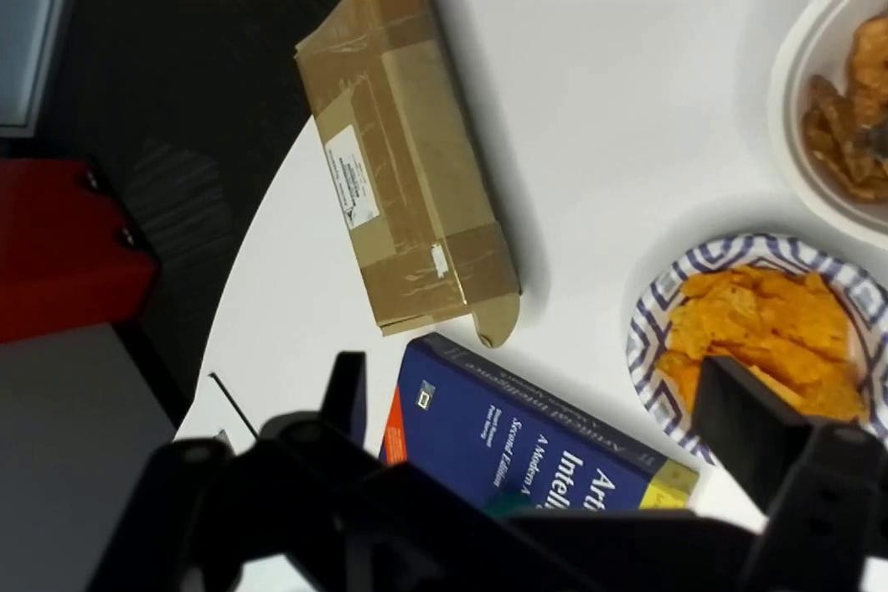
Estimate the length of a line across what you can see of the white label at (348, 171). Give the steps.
Actual size ~ 7.7 cm
Opposite edges: (337, 134), (364, 222)
Apparent size = sqrt((364 - 337)**2 + (222 - 134)**2) = 92 px
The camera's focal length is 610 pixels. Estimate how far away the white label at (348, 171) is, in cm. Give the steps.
Depth = focal length * actual size / apparent size = 610 * 7.7 / 92 = 51.1 cm
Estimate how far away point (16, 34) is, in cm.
229.3
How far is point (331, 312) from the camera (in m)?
0.636
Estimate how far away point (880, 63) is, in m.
0.323
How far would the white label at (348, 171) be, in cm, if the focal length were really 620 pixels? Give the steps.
Depth = focal length * actual size / apparent size = 620 * 7.7 / 92 = 51.9 cm
